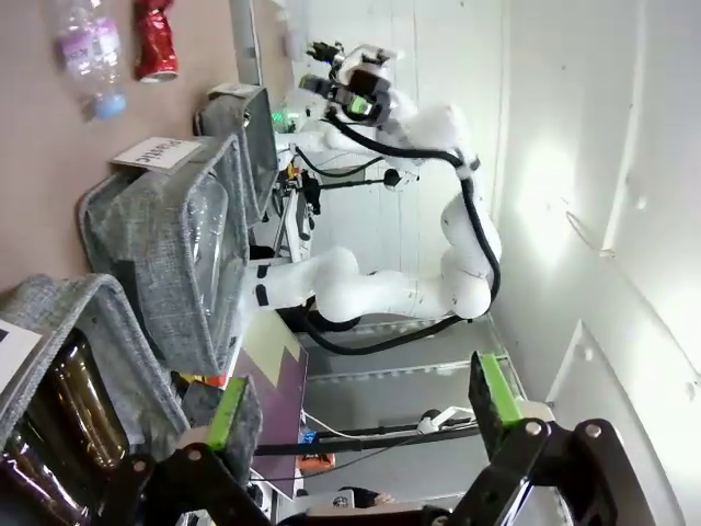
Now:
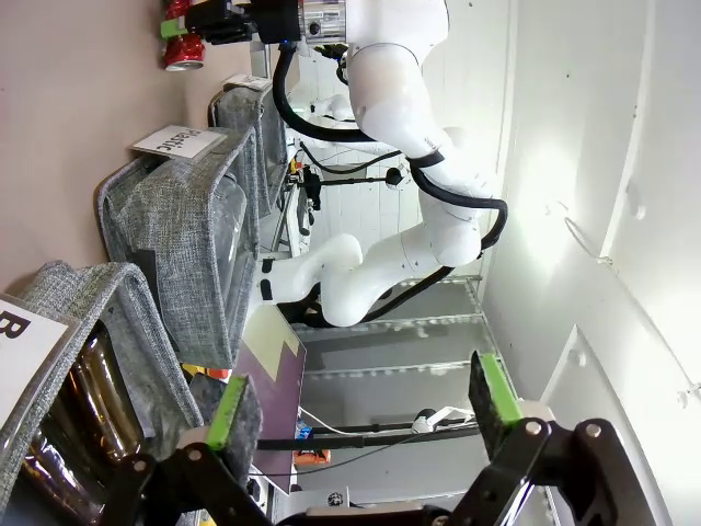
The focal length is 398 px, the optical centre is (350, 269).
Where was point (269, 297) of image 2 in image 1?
[266, 303]
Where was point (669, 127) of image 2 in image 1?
[666, 116]
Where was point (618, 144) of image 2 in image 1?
[615, 135]
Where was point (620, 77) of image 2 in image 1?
[614, 68]
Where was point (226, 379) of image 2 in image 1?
[223, 386]
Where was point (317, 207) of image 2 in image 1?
[317, 211]
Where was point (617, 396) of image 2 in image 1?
[624, 390]
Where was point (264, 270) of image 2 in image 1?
[260, 275]
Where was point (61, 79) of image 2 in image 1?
[38, 99]
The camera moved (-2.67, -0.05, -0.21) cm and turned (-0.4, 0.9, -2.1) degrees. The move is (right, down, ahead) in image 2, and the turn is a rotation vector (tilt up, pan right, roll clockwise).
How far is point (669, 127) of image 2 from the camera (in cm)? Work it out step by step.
Match in image 1: (666, 116)
Lens distortion: too large to triangulate
Depth by eye ~ 131.0 cm
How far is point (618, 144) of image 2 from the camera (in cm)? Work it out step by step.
Match in image 1: (615, 135)
Lens distortion: too large to triangulate
Depth by eye ~ 171.1 cm
